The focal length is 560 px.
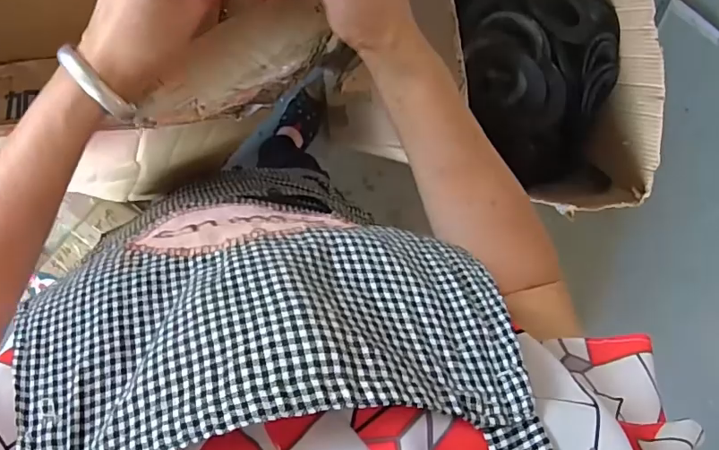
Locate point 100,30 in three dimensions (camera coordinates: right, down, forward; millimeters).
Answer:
(-130, -110, 260)

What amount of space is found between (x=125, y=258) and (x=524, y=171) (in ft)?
2.320

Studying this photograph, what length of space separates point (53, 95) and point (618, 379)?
0.332 metres

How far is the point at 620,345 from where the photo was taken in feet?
0.924

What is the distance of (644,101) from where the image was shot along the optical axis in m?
0.780

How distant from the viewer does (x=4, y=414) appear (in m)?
0.164

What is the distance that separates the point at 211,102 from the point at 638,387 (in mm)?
332

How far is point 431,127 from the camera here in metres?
0.319

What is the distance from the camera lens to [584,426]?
19.2cm

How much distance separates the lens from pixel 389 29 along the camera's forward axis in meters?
0.281

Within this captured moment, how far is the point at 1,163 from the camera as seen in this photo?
0.259 meters

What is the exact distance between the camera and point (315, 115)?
125.1cm

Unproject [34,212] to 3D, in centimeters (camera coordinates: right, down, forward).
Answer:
(-17.5, -1.3, 26.6)

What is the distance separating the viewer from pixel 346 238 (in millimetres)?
242

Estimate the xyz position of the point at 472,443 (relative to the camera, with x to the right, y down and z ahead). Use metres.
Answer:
(0.043, 0.075, 0.183)
